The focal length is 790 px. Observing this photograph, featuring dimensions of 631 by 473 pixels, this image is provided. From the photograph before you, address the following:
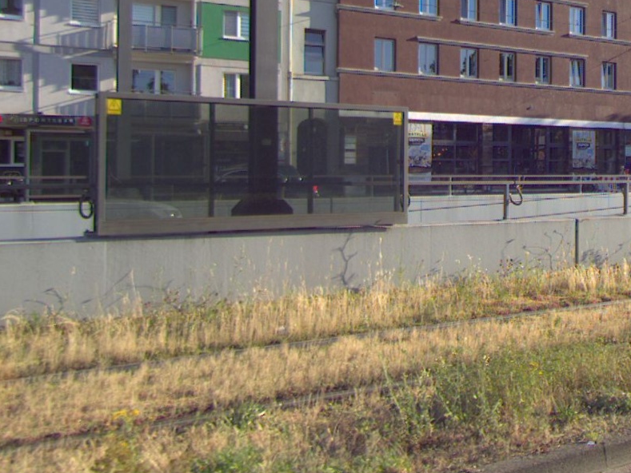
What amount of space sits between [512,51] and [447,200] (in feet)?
102

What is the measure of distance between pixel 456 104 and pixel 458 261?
34.5 meters

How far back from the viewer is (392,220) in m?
8.65

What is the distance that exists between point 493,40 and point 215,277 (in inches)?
1508

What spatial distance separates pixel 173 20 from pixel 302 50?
6.15m

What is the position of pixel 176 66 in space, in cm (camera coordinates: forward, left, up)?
(3759, 616, 746)

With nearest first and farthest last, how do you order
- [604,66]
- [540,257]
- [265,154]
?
[265,154] < [540,257] < [604,66]

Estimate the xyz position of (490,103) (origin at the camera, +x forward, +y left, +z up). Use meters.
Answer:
(43.23, -9.73, 7.14)

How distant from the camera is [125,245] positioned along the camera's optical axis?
7.63 meters

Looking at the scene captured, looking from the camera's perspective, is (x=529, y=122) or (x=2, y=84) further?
(x=529, y=122)

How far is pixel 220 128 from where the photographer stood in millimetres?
40557

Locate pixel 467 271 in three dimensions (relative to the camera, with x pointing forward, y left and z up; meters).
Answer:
(8.91, -1.72, -0.40)

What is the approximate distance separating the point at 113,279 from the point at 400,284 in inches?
107

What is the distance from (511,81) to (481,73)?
2.19 metres

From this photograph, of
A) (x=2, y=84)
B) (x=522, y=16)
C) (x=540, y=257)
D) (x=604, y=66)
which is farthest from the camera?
(x=604, y=66)

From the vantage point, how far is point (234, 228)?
798cm

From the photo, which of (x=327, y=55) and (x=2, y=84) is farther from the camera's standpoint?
(x=327, y=55)

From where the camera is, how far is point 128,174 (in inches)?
299

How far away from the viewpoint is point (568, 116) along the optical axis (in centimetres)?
4546

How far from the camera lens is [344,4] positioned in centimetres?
3959

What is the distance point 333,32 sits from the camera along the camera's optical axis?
39697 millimetres

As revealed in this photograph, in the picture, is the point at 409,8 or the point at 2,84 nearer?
the point at 2,84

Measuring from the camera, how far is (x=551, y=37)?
146 feet
